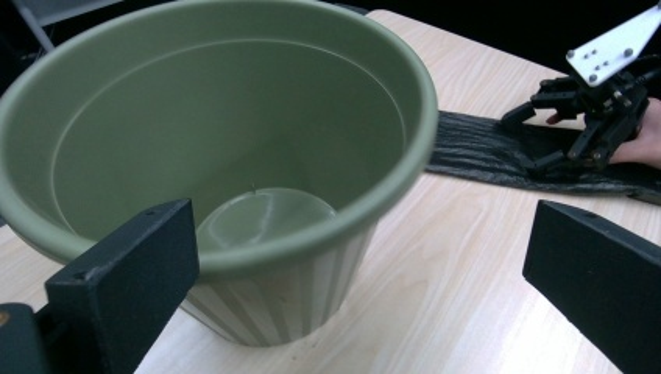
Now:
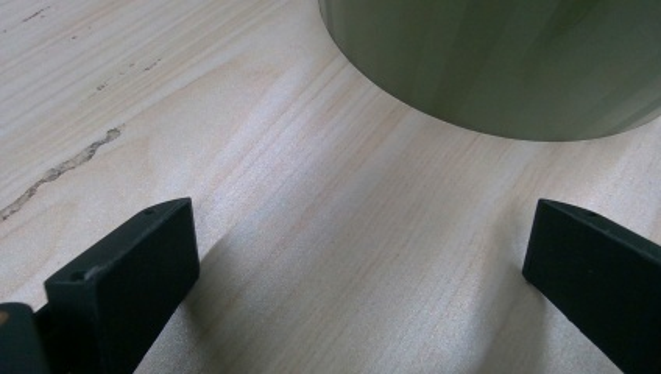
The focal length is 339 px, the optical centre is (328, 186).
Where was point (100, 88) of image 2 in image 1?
[293, 358]
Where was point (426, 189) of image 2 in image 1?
out of view
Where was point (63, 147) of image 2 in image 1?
out of view
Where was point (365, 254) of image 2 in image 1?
out of view
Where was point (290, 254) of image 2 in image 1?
out of view
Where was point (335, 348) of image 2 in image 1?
out of view
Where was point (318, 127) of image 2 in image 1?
out of view
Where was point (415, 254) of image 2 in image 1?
out of view
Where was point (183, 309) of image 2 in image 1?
out of view
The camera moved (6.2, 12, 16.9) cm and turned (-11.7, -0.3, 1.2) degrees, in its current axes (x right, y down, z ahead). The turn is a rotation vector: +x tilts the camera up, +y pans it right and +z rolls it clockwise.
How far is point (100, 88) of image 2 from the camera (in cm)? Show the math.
Match in image 1: (293, 358)
Lens distortion: small
With the camera's turn undone = (293, 358) rotated by (11.7, 0.3, -1.2) degrees = (300, 279)
Shift in x = 300 - 100 = 200 px
Pixels from centre = 300 - 328 = -28 px
Depth = (focal length * move right - pixels from centre * move ahead) / shift = (339 * 6.2 - (-28) * 16.9) / 200 = (2101.8 - (-473.2)) / 200 = 2575 / 200 = 12.9 cm
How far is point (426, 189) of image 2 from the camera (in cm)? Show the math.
Match in image 1: out of view, so can't triangulate
Estimated depth ~ 10.8 cm
